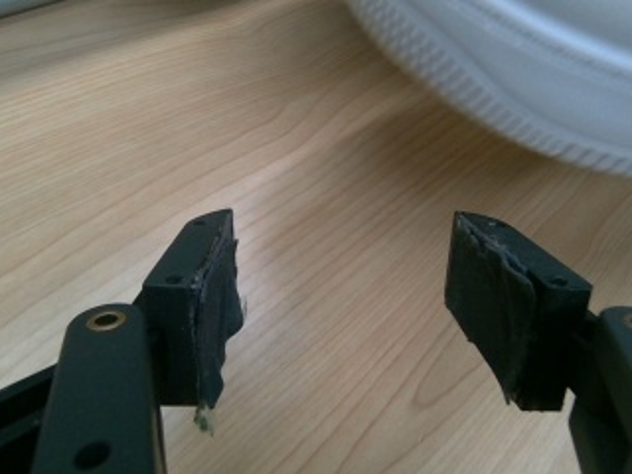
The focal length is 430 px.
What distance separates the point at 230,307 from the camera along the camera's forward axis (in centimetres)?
9.7

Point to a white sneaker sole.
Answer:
(573, 89)

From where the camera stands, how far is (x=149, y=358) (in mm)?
61

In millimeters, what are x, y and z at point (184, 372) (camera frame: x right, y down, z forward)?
(-23, 24, 74)

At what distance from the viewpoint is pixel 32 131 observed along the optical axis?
0.534ft

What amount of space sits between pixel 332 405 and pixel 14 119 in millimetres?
162

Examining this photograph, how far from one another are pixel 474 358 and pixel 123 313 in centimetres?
13.6

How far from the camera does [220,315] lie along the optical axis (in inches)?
3.42

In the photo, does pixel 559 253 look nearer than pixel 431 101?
Yes

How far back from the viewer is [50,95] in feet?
0.56

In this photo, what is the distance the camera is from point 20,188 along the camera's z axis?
5.93 inches

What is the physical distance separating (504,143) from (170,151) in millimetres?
167

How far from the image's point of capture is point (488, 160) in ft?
0.71

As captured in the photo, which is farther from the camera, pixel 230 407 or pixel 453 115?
pixel 453 115

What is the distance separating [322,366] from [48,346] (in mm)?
88

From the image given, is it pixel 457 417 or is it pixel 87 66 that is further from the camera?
pixel 87 66

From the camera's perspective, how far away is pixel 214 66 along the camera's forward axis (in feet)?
0.67

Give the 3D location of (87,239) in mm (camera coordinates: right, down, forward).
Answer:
(-81, 1, 148)
